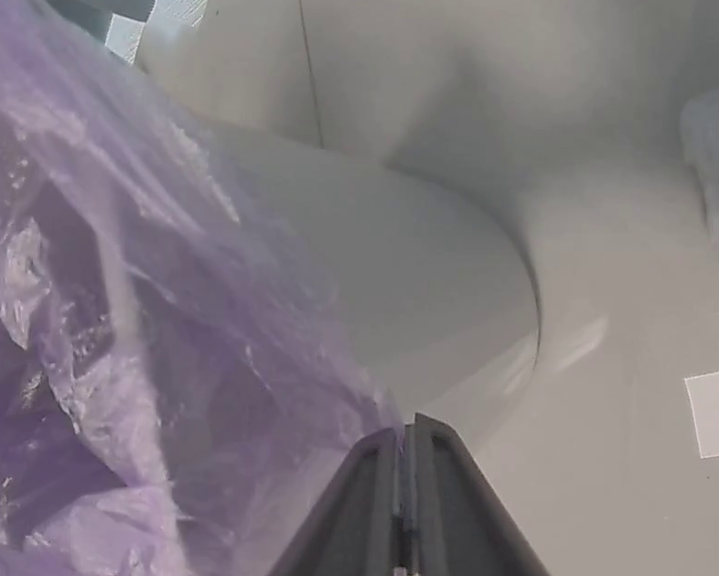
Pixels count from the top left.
Query: What distance separates the surface at x=658, y=412 from the camera?
Result: It's 0.233 metres away.
Query: Distance from camera: which is greater, the surface at x=540, y=111 or the surface at x=428, y=84?
Result: That's the surface at x=428, y=84.
Query: Please give distance of the surface at x=634, y=135 from the surface at x=650, y=19.
Result: Around 0.069 metres.
Query: Which is the far one, the surface at x=549, y=505 or the surface at x=595, y=120?
Result: The surface at x=549, y=505 is the farther one.
